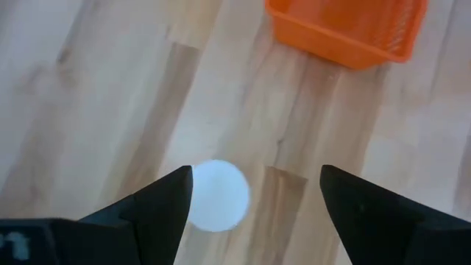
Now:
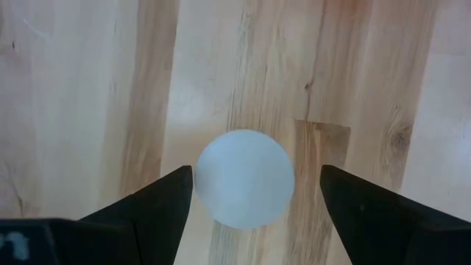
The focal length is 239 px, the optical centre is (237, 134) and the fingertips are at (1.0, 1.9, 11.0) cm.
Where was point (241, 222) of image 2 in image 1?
[208, 225]
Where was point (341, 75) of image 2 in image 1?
[305, 138]
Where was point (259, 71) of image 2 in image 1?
[245, 124]
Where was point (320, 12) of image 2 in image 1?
[296, 91]
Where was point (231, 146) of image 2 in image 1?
[211, 168]
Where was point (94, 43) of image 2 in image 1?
[129, 81]
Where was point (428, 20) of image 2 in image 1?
[373, 111]
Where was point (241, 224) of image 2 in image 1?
[208, 227]
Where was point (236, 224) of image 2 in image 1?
[207, 228]
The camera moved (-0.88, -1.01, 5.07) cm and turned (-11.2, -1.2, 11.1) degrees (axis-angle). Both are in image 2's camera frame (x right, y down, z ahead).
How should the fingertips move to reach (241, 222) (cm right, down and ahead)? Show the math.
Match in image 1: (208, 225)
Lens distortion: small
With the camera's turn undone = (208, 225) rotated by (11.2, 1.2, -11.1) degrees = (227, 178)
Parallax in y = 178 − 222 = -44 px
Pixels from centre = 178 − 134 = 44 px
Depth = (focal length × move down − pixels from centre × move ahead) ÷ parallax = (239 × (-1.01) − 44 × 5.07) ÷ (-44) = (-241.39 − 223.08) ÷ (-44) = -464.47 ÷ (-44) = 10.6 cm
Right of the camera = (x − centre x) × depth ÷ focal length = (241 − 237) × 10.6 ÷ 239 = 0.2 cm
Down from the camera = (y − centre y) × depth ÷ focal length = (222 − 134) × 10.6 ÷ 239 = 3.9 cm
Offset = (right, down, depth) − fingertips = (0.2, 3.9, 10.6) − (1.0, 1.9, 11.0) = (-0.8, 2.0, -0.4) cm
Would closing now pinch that exact spot? maybe
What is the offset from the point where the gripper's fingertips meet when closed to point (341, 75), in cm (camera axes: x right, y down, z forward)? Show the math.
Match in image 1: (305, 138)
Lens distortion: small
With the camera's turn undone = (305, 138) rotated by (11.2, 1.2, -11.1) degrees = (307, 77)
Parallax in x = 307 − 341 = -34 px
Pixels from centre = 307 − 237 = 70 px
Depth = (focal length × move right − pixels from centre × move ahead) ÷ parallax = (239 × (-0.88) − 70 × 5.07) ÷ (-34) = (-210.32 − 354.9) ÷ (-34) = -565.22 ÷ (-34) = 16.6 cm
Right of the camera = (x − centre x) × depth ÷ focal length = (341 − 237) × 16.6 ÷ 239 = 7.2 cm
Down from the camera = (y − centre y) × depth ÷ focal length = (75 − 134) × 16.6 ÷ 239 = -4.1 cm
Offset = (right, down, depth) − fingertips = (7.2, -4.1, 16.6) − (1.0, 1.9, 11.0) = (6.2, -6.0, 5.6) cm
Would closing now pinch that exact spot? no
